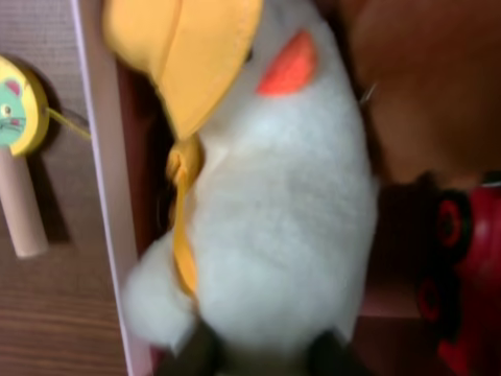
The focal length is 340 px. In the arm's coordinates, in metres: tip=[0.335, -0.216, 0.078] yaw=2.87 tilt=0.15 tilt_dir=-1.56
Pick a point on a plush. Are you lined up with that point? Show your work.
Plush: at (283, 280)
Where the gripper would land: (264, 309)
Offset right in the picture ≈ 0.005 m
Offset up in the picture ≈ 0.018 m
Picture right, in the arm's axes = (cos(yaw), sin(yaw)) = (cos(2.87), sin(2.87)) = (-0.963, 0.268)
Picture up, in the arm's axes = (-sin(yaw), cos(yaw)) = (-0.268, -0.963)
Move = offset right × picture right + offset up × picture up = 0.005 × (-0.963, 0.268) + 0.018 × (-0.268, -0.963) = (-0.010, -0.016) m
New position = tip + move = (0.335, -0.216) + (-0.010, -0.016) = (0.325, -0.232) m
Length of the move = √((-0.010)² + (-0.016)²) = 0.019 m
Lined up (within 0.02 m)? 0.019 < 0.02, so yes
